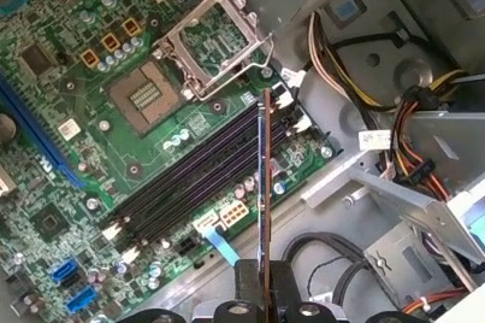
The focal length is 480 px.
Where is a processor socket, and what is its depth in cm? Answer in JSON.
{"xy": [146, 93], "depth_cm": 34.1}
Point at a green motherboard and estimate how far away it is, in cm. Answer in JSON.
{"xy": [75, 135], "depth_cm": 34.2}
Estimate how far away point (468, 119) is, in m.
0.24
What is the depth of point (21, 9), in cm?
33.9
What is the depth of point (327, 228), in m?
0.36
